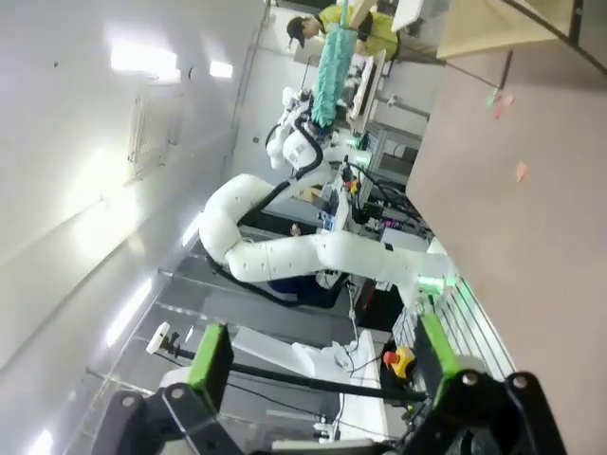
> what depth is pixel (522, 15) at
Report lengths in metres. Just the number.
0.288
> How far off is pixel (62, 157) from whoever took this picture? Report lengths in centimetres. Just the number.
163.9
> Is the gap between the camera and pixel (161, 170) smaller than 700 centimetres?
Yes.
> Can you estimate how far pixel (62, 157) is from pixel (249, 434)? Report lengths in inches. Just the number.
92.7
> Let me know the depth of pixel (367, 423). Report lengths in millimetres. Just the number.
921
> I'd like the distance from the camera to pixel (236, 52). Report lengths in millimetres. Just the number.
4368
